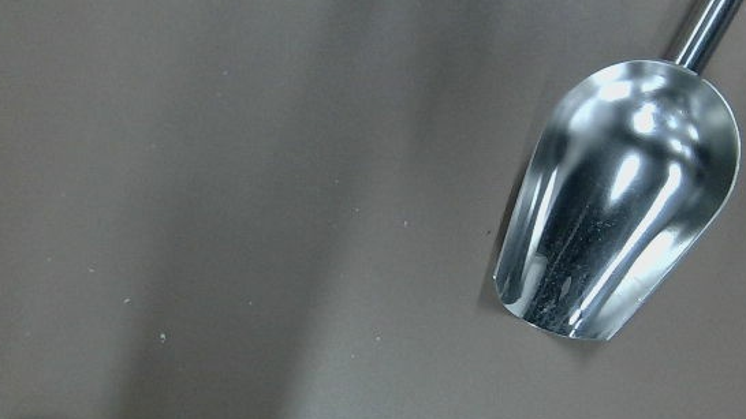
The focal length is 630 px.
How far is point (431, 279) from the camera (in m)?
0.343
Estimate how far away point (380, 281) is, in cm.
34.2
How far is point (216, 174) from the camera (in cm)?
33.8
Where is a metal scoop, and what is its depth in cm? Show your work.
Pixel: (631, 171)
Edge pixels: (591, 75), (738, 153)
Size in pixels = sqrt((738 - 591)^2 + (153 - 75)^2) = 166 px
Physical size ≈ 7.9 cm
Distance = focal length * physical size / size in pixels = 630 * 7.9 / 166 = 30.0 cm
